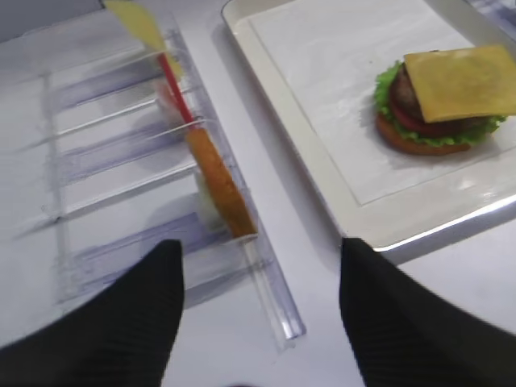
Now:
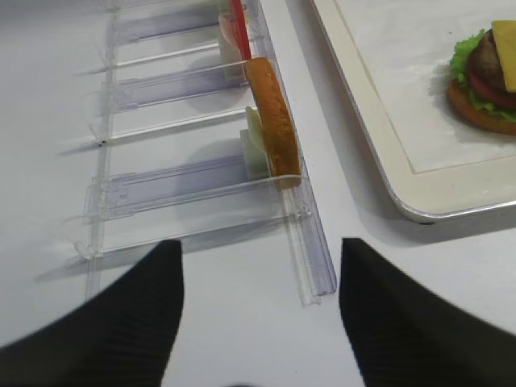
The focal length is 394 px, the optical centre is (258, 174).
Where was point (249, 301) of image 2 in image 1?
[229, 359]
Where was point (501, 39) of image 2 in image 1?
[414, 73]
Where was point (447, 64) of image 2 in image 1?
[372, 94]
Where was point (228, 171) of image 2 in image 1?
[188, 229]
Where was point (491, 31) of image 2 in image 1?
[404, 65]
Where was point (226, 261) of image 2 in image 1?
[200, 322]
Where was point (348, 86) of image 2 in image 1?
[288, 130]
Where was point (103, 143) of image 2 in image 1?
[58, 219]
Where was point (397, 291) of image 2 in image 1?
on the gripper
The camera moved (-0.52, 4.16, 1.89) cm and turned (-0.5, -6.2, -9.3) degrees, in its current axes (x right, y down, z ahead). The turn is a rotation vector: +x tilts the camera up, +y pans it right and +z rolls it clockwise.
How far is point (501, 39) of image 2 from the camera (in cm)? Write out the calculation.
Match in image 1: (414, 73)
Lens distortion: small
With the camera's turn undone = (414, 73) rotated by (0.5, 6.2, 9.3) degrees = (482, 95)
Shift in y = 95 - 39 = 56 px
Pixels from centre = 95 - 174 = -79 px
Depth = (focal length * move down - pixels from centre * move ahead) / shift = (394 * 4.16 - (-79) * 1.89) / 56 = (1639.04 - (-149.31)) / 56 = 1788.35 / 56 = 31.9 cm
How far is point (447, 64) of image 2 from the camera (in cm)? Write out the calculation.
Match in image 1: (372, 94)
Lens distortion: small
With the camera's turn undone = (372, 94) rotated by (0.5, 6.2, 9.3) degrees = (432, 111)
Shift in y = 111 - 64 = 47 px
Pixels from centre = 111 - 174 = -63 px
Depth = (focal length * move down - pixels from centre * move ahead) / shift = (394 * 4.16 - (-63) * 1.89) / 47 = (1639.04 - (-119.07)) / 47 = 1758.11 / 47 = 37.4 cm
